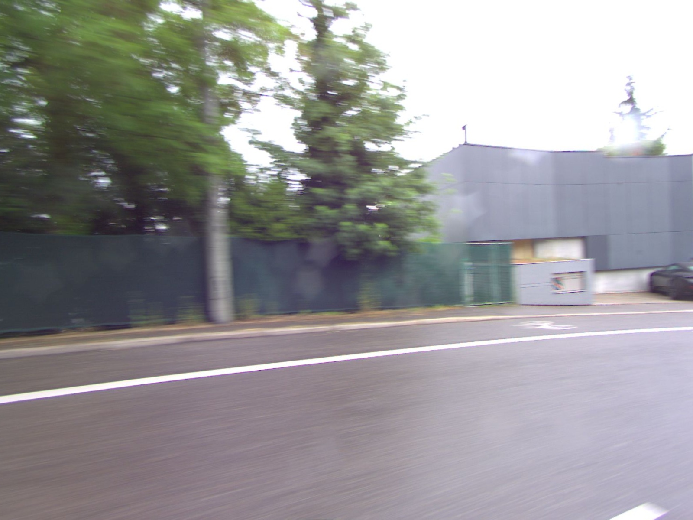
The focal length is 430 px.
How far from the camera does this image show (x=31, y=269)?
7.34 metres

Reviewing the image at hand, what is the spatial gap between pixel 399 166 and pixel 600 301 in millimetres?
8329

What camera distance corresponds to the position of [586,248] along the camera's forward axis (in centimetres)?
1881

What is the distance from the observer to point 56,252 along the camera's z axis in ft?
24.8

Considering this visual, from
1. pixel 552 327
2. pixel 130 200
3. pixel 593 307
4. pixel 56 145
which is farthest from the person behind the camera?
pixel 593 307

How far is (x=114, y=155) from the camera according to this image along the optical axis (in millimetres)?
10375

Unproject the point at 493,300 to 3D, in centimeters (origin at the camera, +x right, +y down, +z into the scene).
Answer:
(438, 118, 1301)

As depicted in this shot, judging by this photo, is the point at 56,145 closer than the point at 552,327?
Yes

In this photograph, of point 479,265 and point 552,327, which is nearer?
point 552,327

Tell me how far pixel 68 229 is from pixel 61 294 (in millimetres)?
1208

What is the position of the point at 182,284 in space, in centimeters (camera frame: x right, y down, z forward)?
(-342, 50, 873)

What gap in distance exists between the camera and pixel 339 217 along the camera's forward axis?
10.1 metres

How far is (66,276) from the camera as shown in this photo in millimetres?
7644

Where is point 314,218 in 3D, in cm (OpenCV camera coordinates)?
(-76, -94, 1005)

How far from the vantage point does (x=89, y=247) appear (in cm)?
781

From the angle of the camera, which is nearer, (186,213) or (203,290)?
(203,290)

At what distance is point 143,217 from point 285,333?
6297mm

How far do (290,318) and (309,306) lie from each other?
116 cm

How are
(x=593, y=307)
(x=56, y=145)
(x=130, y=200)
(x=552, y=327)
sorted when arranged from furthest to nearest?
(x=593, y=307) → (x=130, y=200) → (x=552, y=327) → (x=56, y=145)

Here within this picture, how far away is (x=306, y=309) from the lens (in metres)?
10.4

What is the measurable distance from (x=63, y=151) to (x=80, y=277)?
2.36m

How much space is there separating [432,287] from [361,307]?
7.94ft

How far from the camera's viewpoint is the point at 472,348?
711cm
